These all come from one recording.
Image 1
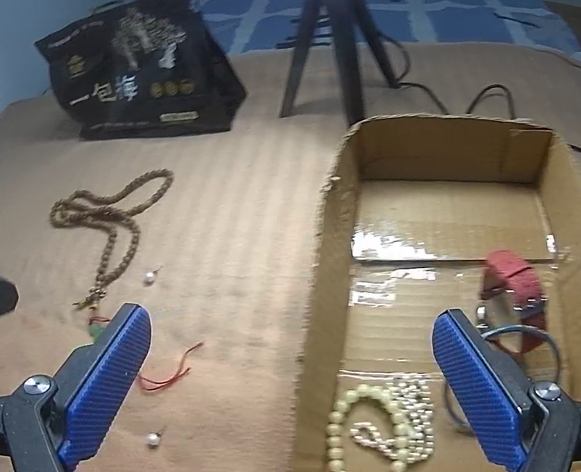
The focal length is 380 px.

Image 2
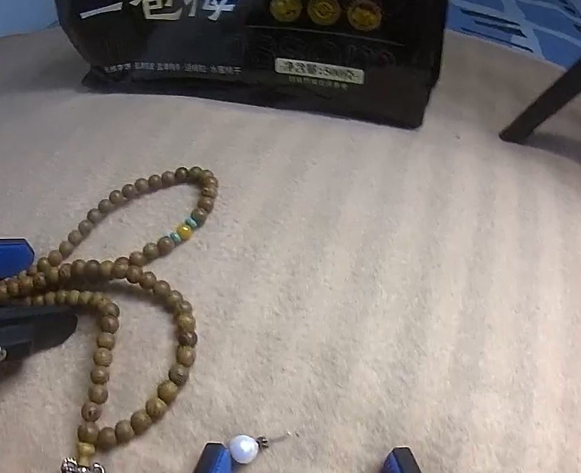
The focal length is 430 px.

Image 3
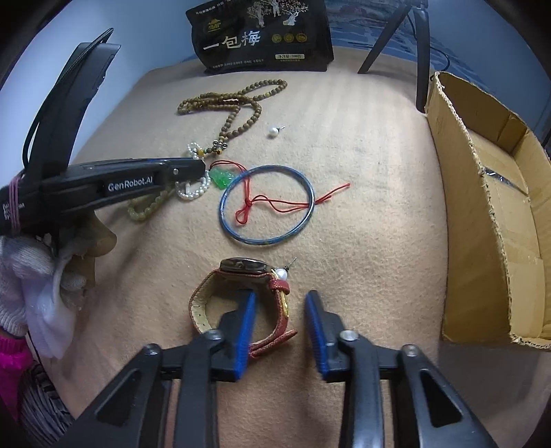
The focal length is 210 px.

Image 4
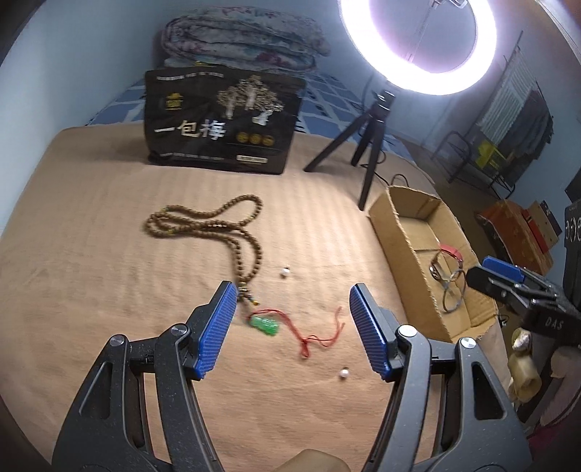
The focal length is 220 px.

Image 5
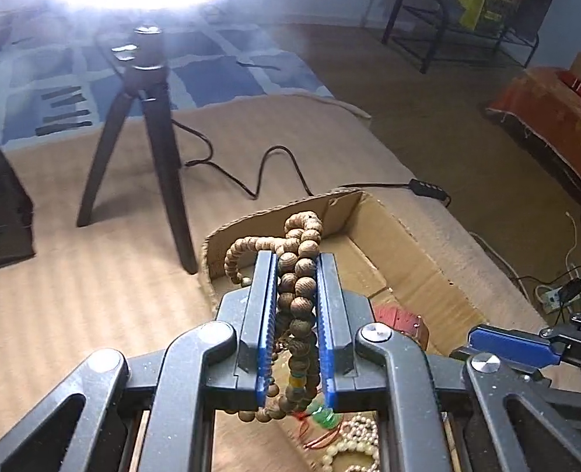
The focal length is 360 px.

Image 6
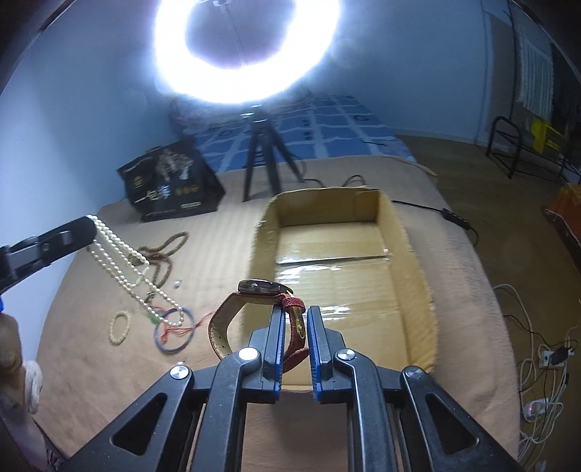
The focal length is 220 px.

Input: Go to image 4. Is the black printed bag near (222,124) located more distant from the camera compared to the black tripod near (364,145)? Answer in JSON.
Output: {"value": false}
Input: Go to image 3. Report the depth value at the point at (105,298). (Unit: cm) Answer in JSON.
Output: {"value_cm": 14.4}
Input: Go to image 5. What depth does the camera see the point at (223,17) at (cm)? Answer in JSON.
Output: {"value_cm": 71.8}
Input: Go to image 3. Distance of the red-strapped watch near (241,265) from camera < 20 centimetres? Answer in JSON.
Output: {"value": true}
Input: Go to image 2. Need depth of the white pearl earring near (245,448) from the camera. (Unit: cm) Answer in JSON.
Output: {"value_cm": 11.0}
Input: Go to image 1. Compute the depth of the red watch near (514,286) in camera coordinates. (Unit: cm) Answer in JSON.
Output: {"value_cm": 17.6}
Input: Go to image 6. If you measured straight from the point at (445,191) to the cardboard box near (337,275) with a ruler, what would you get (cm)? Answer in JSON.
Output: {"value_cm": 99.9}
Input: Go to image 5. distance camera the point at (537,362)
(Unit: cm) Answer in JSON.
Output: {"value_cm": 15.8}
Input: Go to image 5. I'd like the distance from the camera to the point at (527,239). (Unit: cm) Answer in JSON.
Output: {"value_cm": 95.6}
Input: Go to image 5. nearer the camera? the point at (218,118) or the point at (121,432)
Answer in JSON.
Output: {"value": "point at (121,432)"}
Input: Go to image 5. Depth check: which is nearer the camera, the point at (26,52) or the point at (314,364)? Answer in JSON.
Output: {"value": "point at (314,364)"}
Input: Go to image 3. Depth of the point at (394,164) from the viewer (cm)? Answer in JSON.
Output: {"value_cm": 15.0}
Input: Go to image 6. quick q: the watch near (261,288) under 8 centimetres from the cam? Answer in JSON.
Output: {"value": false}
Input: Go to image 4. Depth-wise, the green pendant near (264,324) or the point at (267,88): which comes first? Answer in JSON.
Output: {"value": "green pendant near (264,324)"}
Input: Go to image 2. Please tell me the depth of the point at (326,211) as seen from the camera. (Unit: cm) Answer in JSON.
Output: {"value_cm": 17.4}
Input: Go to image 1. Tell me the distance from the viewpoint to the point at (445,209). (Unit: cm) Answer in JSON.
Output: {"value_cm": 27.5}
